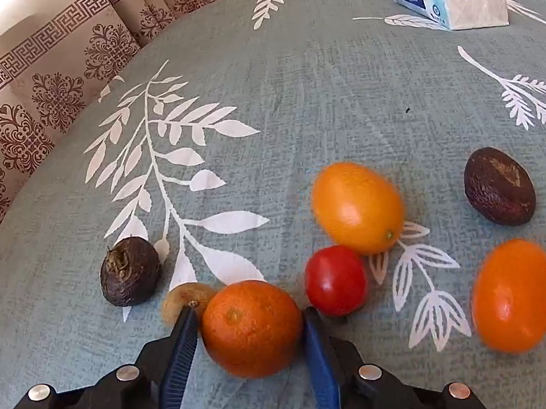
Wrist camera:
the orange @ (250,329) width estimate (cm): 3.7
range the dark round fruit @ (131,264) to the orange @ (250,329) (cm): 8.7
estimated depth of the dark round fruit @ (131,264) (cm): 15.9
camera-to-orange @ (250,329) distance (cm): 10.3
